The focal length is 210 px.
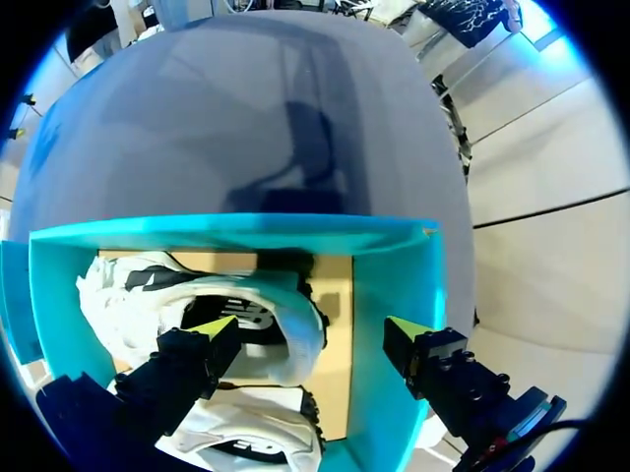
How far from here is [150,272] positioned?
5.47 inches

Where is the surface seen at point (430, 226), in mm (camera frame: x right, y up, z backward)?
(64, 8, -100)

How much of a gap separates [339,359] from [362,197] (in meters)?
0.20

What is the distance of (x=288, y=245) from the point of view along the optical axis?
14.3cm

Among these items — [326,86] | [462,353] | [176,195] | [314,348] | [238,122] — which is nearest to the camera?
[462,353]

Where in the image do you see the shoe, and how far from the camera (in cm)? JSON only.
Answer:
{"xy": [296, 348], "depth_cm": 9.9}

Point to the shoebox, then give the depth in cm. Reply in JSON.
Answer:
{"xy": [394, 276], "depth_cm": 14.5}

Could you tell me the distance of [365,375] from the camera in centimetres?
18.2

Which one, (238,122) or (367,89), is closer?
(238,122)

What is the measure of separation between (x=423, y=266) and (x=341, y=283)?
0.415ft

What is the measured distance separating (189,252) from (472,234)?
1.383ft

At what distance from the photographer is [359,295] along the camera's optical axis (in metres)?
0.21

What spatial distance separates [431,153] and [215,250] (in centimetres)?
34.6

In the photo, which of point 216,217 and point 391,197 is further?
point 391,197

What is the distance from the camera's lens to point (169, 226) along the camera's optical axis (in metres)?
0.08

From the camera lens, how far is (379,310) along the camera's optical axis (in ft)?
0.55

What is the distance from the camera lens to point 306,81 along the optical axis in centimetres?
26.3

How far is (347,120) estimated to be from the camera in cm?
26.4

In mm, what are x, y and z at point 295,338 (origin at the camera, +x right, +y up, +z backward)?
(-9, -52, -103)
